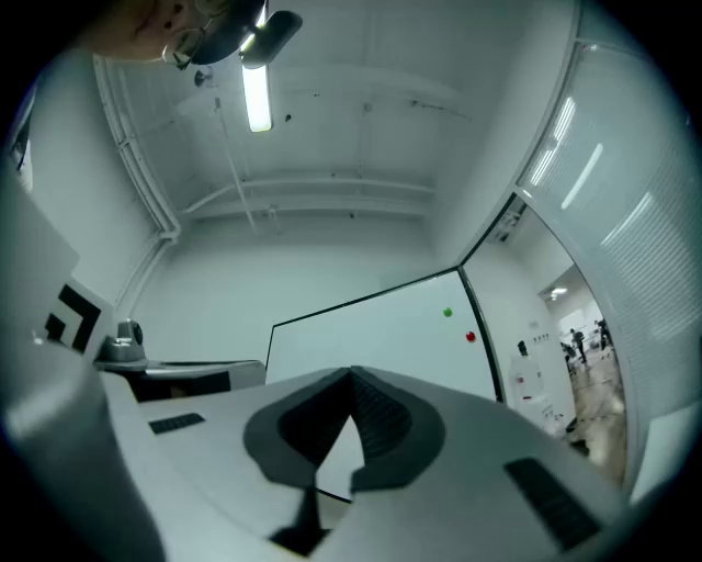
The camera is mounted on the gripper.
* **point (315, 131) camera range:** 4.9 feet
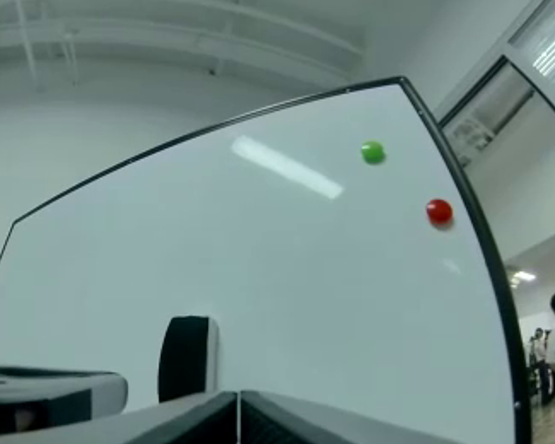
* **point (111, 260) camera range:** 1.2 feet
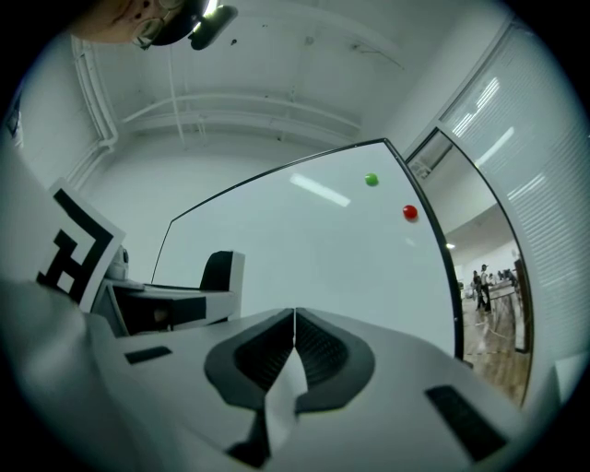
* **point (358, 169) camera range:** 1.1 feet
